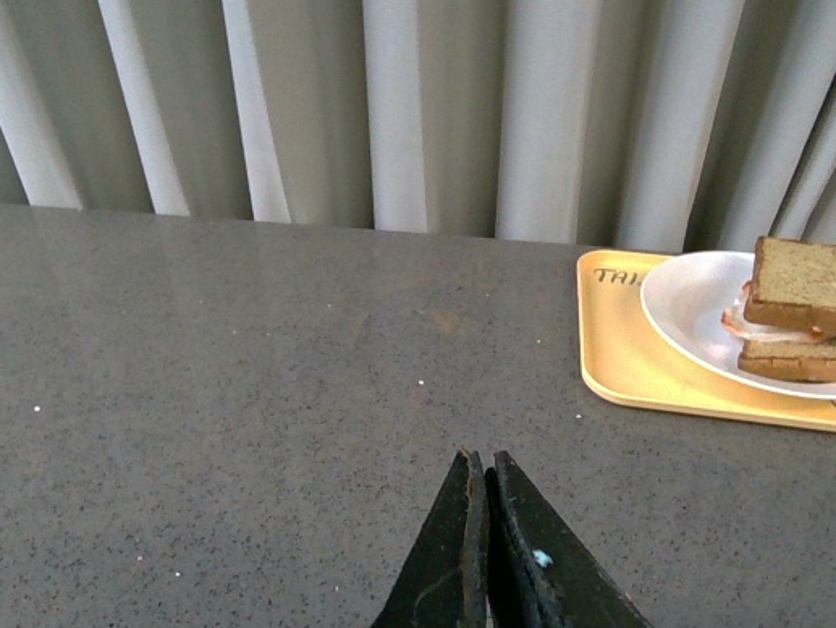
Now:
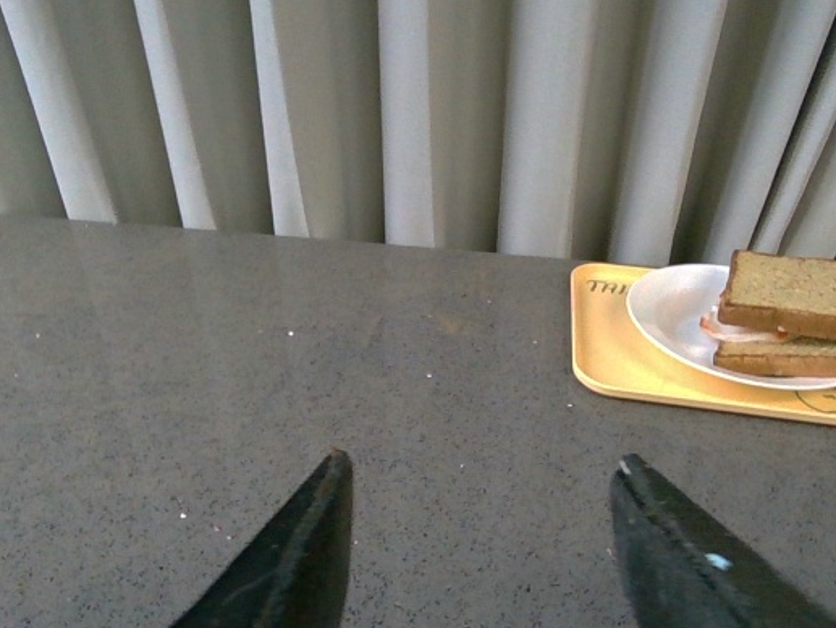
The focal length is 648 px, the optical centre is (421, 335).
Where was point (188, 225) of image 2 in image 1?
[159, 210]
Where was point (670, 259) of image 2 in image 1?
[685, 243]
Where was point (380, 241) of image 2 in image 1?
[369, 226]
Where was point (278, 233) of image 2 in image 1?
[258, 218]
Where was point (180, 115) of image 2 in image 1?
[144, 91]
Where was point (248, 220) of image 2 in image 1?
[224, 202]
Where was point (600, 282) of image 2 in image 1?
[609, 271]
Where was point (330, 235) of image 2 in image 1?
[314, 219]
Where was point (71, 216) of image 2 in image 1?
[33, 201]
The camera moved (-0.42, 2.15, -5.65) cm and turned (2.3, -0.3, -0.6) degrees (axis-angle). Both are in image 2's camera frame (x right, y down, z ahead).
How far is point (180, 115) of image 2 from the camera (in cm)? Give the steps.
Same point in image 1: (144, 91)
Lens distortion: small
Without the rotation = (144, 91) rotated by (-2.3, 0.3, 0.6) degrees = (154, 118)
Shift in x = 154 − 180 = -26 px
Pixels from centre = 154 − 421 = -267 px
Depth = (focal length × move right − pixels from centre × move ahead) / shift = (648 × (-0.42) − (-267) × (-5.65)) / (-26) = (-272.16 − 1508.55) / (-26) = -1780.71 / (-26) = 68.5 cm
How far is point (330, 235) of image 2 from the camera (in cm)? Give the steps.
Same point in image 1: (314, 219)
Lens distortion: small
Without the rotation = (314, 219) rotated by (-2.3, 0.3, 0.6) degrees = (319, 245)
Shift in x = 319 − 330 = -11 px
Pixels from centre = 319 − 421 = -102 px
Depth = (focal length × move right − pixels from centre × move ahead) / shift = (648 × (-0.42) − (-102) × (-5.65)) / (-11) = (-272.16 − 576.3) / (-11) = -848.46 / (-11) = 77.1 cm
